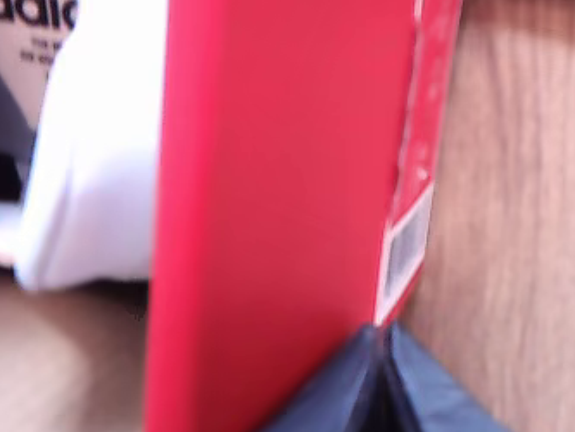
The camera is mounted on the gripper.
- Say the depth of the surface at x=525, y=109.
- 17.5 cm
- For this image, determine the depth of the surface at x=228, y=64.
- 7.6 cm
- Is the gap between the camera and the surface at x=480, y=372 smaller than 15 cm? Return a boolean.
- false
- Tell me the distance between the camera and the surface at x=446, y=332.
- 19.6 cm
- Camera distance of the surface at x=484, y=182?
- 18.3 cm
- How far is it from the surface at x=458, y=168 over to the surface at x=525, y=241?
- 2.4 cm
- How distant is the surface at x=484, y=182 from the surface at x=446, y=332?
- 4.0 cm
